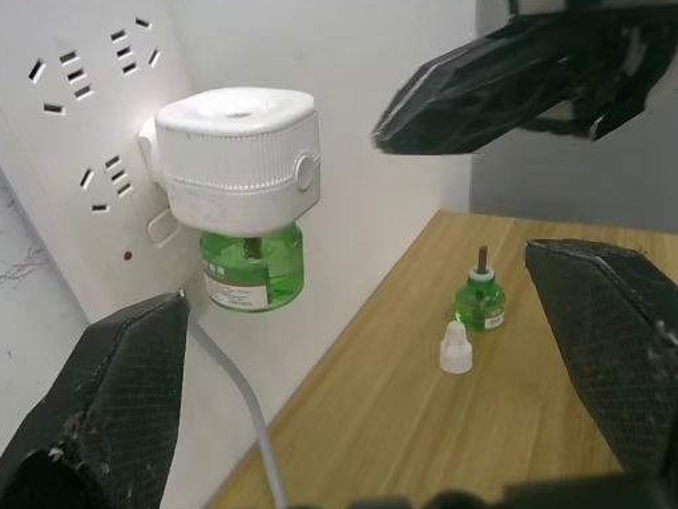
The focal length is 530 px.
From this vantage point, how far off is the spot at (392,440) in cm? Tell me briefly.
Maybe 37.1 cm.

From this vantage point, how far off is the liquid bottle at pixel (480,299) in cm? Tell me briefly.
Maybe 45.5 cm.

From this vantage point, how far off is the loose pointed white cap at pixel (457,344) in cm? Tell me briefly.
Maybe 41.9 cm.

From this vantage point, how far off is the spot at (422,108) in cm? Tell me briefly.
Maybe 15.2 cm.

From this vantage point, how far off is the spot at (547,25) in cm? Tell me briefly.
Maybe 16.9 cm.

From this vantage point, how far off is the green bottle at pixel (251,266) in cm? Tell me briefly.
Maybe 20.8 cm.

